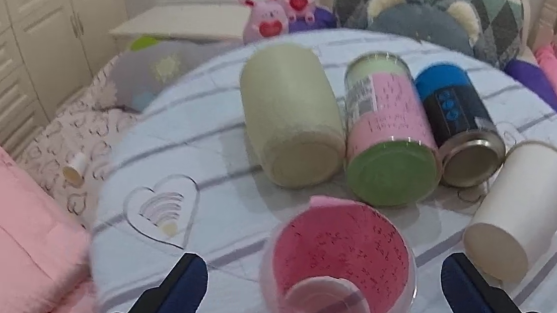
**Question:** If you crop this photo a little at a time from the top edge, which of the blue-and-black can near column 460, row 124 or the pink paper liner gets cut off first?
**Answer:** the blue-and-black can

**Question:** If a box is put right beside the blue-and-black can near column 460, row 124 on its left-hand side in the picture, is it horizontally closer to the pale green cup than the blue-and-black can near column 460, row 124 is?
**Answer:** yes

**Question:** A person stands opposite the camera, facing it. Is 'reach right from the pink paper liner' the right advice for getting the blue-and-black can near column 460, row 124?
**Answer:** no

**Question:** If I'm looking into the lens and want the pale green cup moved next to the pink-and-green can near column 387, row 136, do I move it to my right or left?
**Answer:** left

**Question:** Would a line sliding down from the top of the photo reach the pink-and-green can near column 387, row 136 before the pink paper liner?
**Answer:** yes

